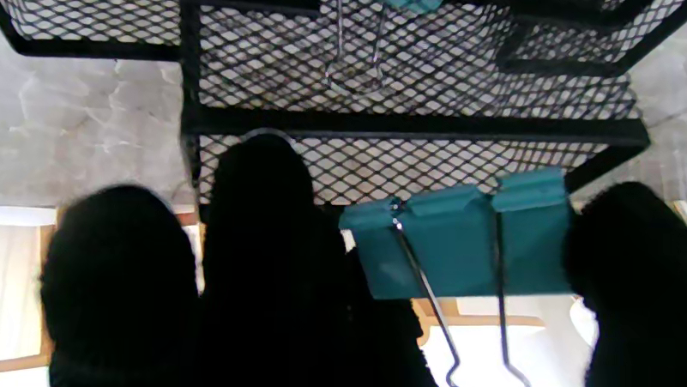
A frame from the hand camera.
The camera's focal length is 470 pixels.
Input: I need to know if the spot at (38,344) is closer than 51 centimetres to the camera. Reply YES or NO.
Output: YES
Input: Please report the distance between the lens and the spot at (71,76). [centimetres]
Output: 21.1 centimetres
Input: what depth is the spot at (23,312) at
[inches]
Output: 11.3 inches
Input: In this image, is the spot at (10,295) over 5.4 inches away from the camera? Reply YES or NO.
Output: YES
